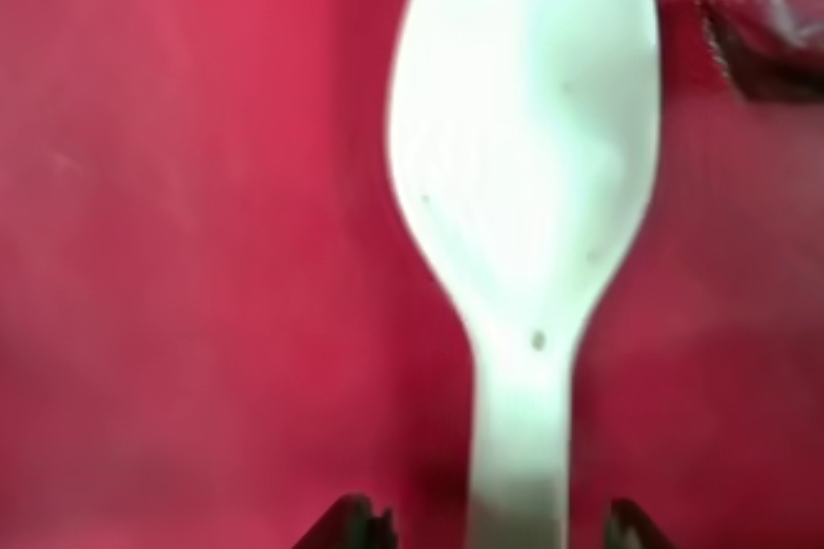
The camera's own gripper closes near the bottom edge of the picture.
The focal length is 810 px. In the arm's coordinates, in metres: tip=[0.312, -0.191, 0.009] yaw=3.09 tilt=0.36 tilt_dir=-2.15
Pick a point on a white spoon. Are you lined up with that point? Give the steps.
White spoon: at (523, 105)
Going straight down, the gripper lands at: (479, 518)
Offset right in the image: about 0.005 m
Offset up in the image: about 0.051 m
Image right, in the arm's axes = (cos(yaw), sin(yaw)) = (cos(3.09), sin(3.09)) = (-0.999, 0.052)
Image up, in the arm's axes = (-sin(yaw), cos(yaw)) = (-0.052, -0.999)
Move = offset right * image right + offset up * image up = 0.005 * (-0.999, 0.052) + 0.051 * (-0.052, -0.999) = (-0.008, -0.051) m
Target = tip + move = (0.312, -0.191) + (-0.008, -0.051) = (0.304, -0.242) m
Length of the move = sqrt((-0.008)^2 + (-0.051)^2) = 0.052 m
Lined up (within 0.02 m)? 0.052 >= 0.02, so no
